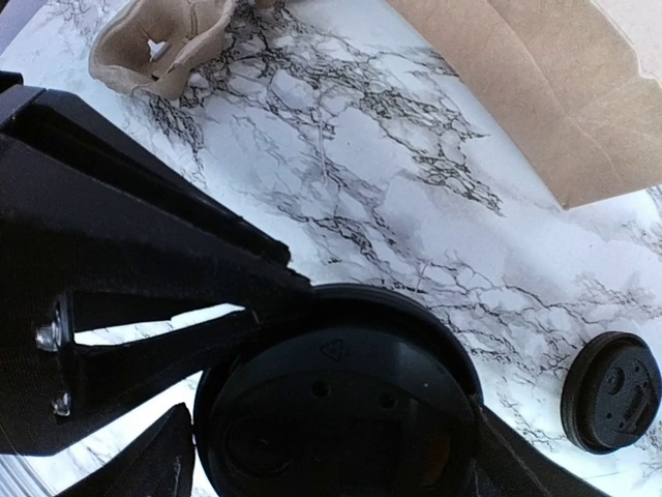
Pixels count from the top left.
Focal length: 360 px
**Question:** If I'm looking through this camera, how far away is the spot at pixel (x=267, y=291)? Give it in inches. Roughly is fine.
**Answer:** 3 inches

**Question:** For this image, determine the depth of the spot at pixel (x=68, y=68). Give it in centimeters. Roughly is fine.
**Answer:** 25 centimeters

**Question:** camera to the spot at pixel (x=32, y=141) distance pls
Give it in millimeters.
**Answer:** 56 millimeters

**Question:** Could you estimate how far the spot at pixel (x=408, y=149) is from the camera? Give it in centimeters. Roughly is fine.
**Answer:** 22 centimeters

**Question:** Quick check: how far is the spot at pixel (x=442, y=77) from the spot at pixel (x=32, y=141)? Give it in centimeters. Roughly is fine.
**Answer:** 25 centimeters

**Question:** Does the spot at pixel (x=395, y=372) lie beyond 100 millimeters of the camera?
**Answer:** no

